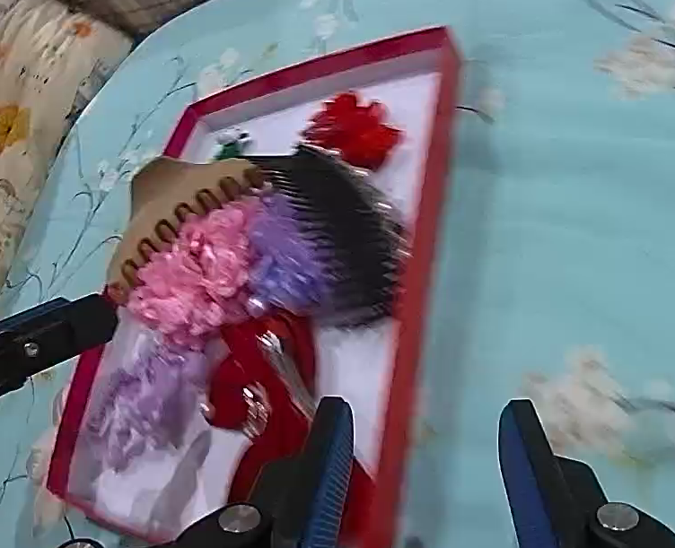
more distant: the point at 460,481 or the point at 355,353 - The point at 355,353.
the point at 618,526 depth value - 7.0 centimeters.
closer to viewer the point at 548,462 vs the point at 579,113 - The point at 548,462.
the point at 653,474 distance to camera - 15.5 centimeters.
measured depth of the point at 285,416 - 22.0 centimeters.
